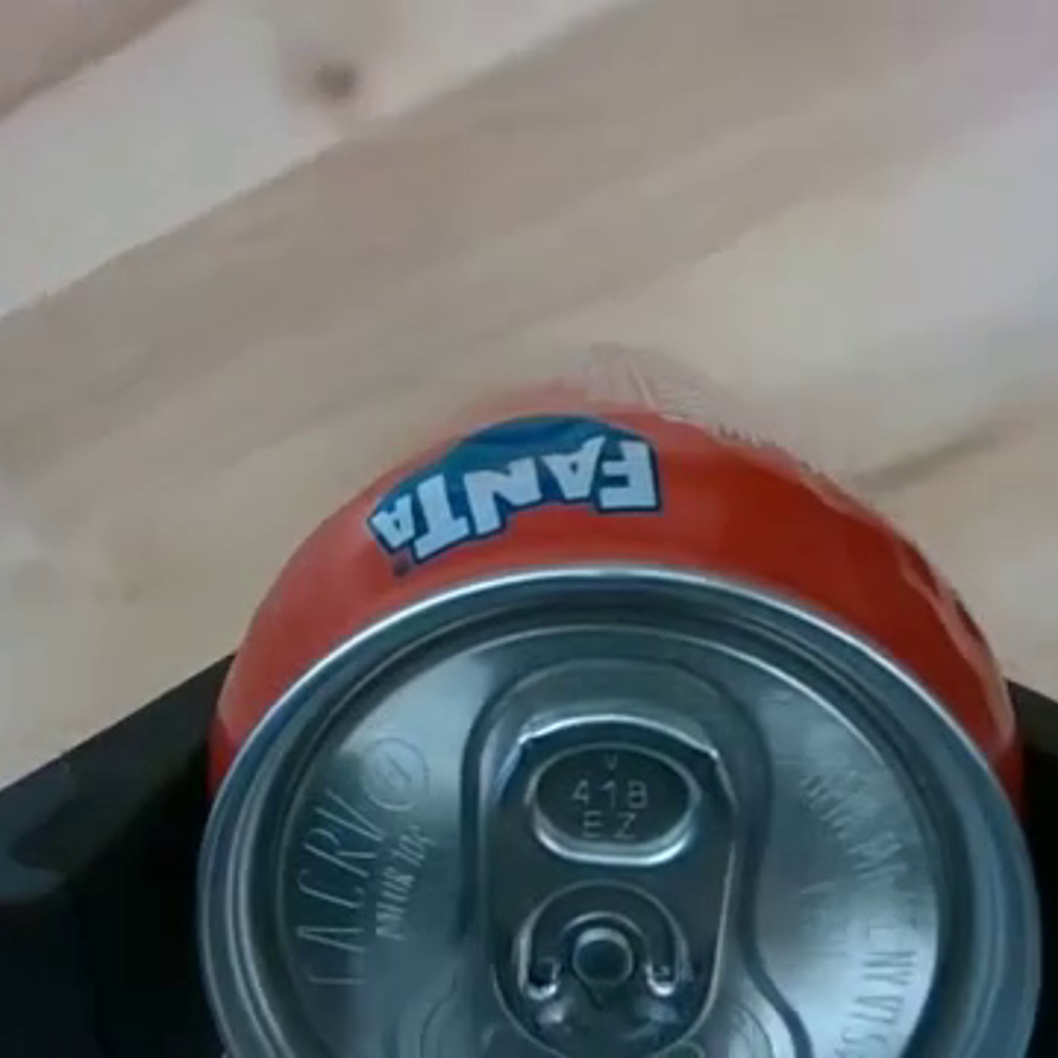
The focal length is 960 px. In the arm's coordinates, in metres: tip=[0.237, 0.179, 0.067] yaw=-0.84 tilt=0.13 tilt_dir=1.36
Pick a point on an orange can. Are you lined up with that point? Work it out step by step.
Orange can: pixel (612, 771)
Where the gripper would land: (605, 689)
Offset right in the picture ~ 0.000 m
Offset up in the picture ~ 0.012 m (measured parallel to the ground, though from here the point appears below the landing spot)
Picture right, in the arm's axes = (cos(yaw), sin(yaw)) = (cos(-0.84), sin(-0.84)) = (0.667, -0.745)
Picture up, in the arm's axes = (-sin(yaw), cos(yaw)) = (0.745, 0.667)
Move = offset right * picture right + offset up * picture up = 0.000 * (0.667, -0.745) + 0.012 * (0.745, 0.667) = (0.009, 0.008) m
Goal = tip + move = (0.237, 0.179) + (0.009, 0.008) = (0.246, 0.187) m
Distance to move = sqrt(0.009**2 + 0.008**2) = 0.012 m
Lined up (within 0.02 m)? 0.012 < 0.02, so yes
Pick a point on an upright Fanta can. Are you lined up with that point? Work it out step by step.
Upright Fanta can: pixel (603, 589)
Where the gripper would land: (605, 689)
Offset right in the picture ~ -0.001 m
Offset up in the picture ~ 0.025 m
Picture right, in the arm's axes = (cos(yaw), sin(yaw)) = (cos(-0.84), sin(-0.84)) = (0.667, -0.745)
Picture up, in the arm's axes = (-sin(yaw), cos(yaw)) = (0.745, 0.667)
Move = offset right * picture right + offset up * picture up = -0.001 * (0.667, -0.745) + 0.025 * (0.745, 0.667) = (0.018, 0.017) m
Goal = tip + move = (0.237, 0.179) + (0.018, 0.017) = (0.255, 0.196) m
Distance to move = sqrt(0.018**2 + 0.017**2) = 0.025 m
Lined up (within 0.02 m)? 0.025 >= 0.02, so no
